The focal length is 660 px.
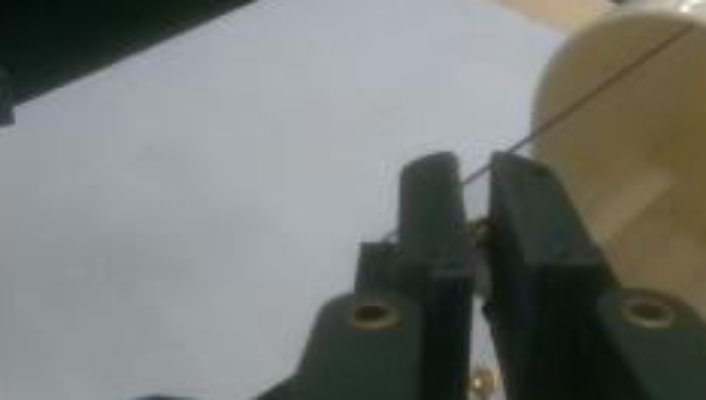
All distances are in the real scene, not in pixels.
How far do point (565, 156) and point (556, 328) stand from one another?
0.13 meters

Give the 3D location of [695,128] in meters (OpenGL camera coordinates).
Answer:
(0.137, 0.028, -0.250)

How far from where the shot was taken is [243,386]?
1.054 feet

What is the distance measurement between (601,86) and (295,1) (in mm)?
431

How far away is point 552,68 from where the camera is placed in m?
0.16

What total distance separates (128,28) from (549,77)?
831 mm

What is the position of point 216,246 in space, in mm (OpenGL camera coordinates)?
(-76, -26, -387)

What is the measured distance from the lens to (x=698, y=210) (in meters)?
0.32

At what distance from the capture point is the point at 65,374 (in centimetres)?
33.9

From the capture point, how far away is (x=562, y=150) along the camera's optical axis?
0.19 metres

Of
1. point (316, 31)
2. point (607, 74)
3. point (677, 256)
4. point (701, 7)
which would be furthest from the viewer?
point (316, 31)

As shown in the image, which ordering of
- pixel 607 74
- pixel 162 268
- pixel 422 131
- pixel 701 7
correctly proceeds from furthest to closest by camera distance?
pixel 422 131, pixel 162 268, pixel 607 74, pixel 701 7

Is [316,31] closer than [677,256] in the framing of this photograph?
No

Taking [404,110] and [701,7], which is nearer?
[701,7]

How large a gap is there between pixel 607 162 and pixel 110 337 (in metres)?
0.26

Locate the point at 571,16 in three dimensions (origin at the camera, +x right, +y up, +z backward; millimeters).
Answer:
(190, 160, -550)

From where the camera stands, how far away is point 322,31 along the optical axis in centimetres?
53.5

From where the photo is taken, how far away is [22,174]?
44.8 cm

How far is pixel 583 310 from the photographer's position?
7.1 cm

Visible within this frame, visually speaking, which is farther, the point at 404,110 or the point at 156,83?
the point at 156,83

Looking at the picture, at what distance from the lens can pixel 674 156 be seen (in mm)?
242

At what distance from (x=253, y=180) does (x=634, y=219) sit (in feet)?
0.83

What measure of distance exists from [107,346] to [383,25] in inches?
12.65
